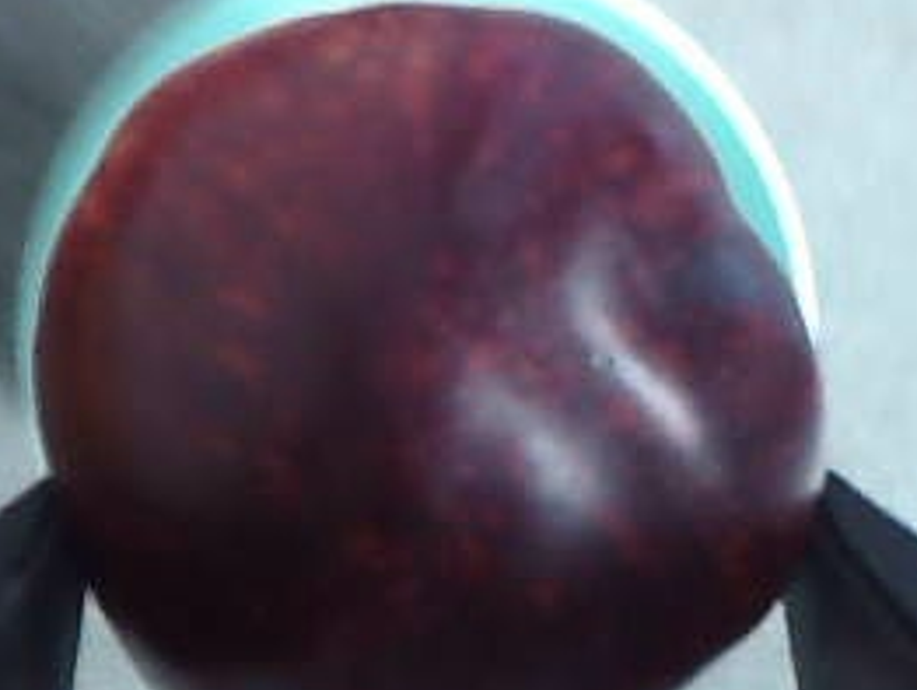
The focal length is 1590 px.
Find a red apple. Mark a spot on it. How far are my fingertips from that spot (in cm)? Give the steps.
Where the fingertips would meet: at (452, 514), depth ≈ 12.3 cm
Red apple: at (432, 373), depth ≈ 10.0 cm
Forward = object depth - fingertip depth = 10.0 - 12.3 = -2.3 cm
Right of the fingertips ≈ -0.1 cm
Down from the fingertips ≈ -1.4 cm
Distance = sqrt(forward^2 + right^2 + down^2) = sqrt((-2.3)^2 + (-0.1)^2 + (-1.4)^2) = 2.7 cm
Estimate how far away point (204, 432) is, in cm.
10.3
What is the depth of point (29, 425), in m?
0.274
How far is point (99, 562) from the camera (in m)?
0.110
